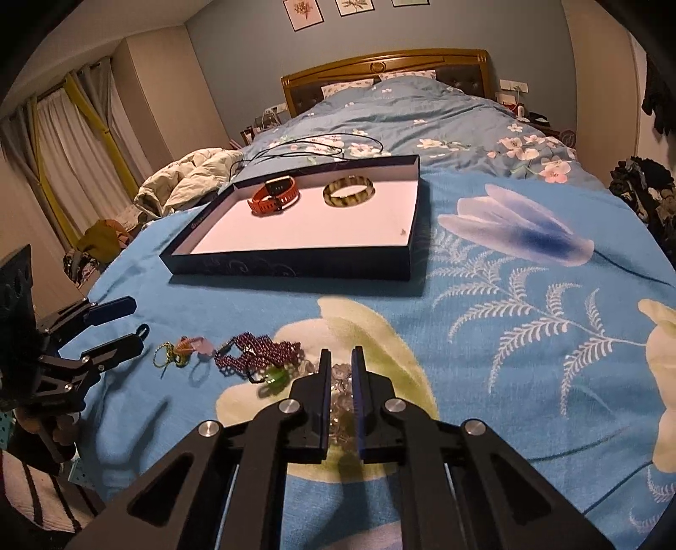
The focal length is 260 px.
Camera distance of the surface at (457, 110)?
35.7 in
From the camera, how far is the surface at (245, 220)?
13.0 in
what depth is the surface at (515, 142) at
21.6 in
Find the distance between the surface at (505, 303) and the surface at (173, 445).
10.0 in
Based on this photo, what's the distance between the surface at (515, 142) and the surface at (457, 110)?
21.5 in
